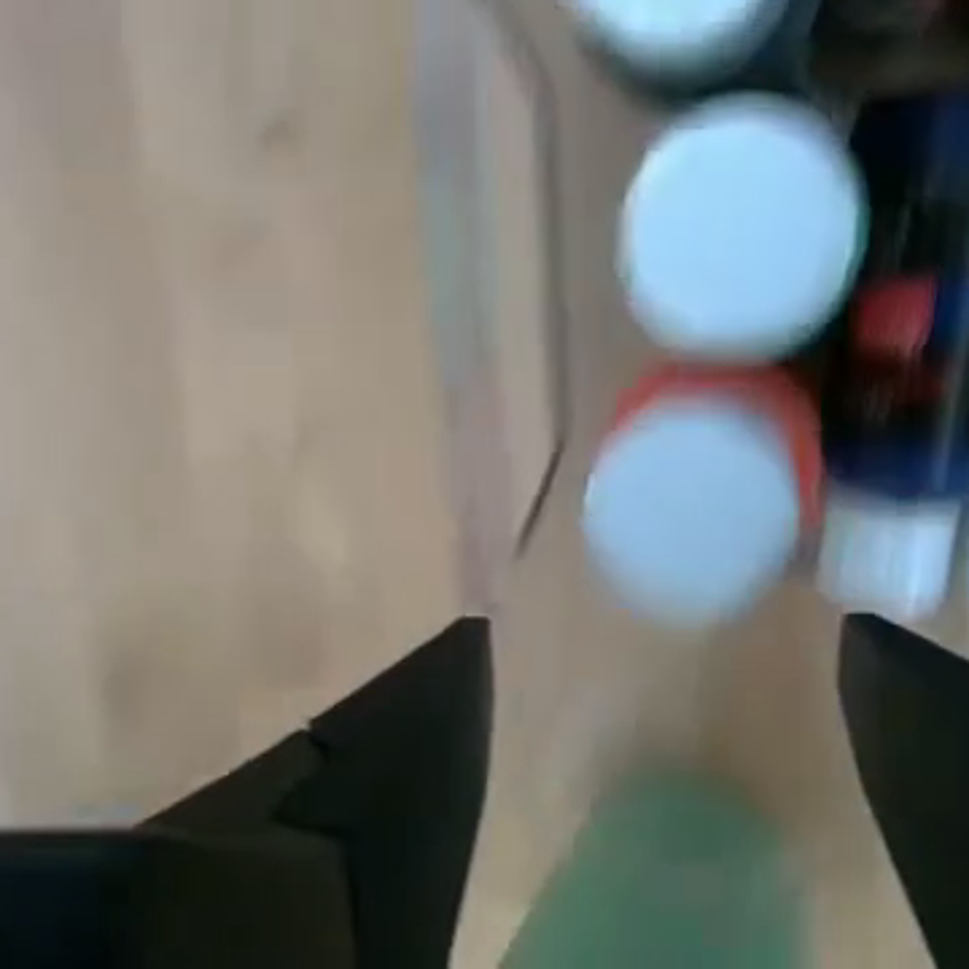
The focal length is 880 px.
(1) Shift the hand to face the white cap at (744, 211): how much over and up or down?
a: right by 1.2cm / up by 5.1cm
b: right by 1.2cm / down by 5.1cm
Solution: a
(2) Teleop check — nudging the hand 1cm forward, would it still be short of the white cap at (744, 211)?
a: No
b: Yes
Solution: b
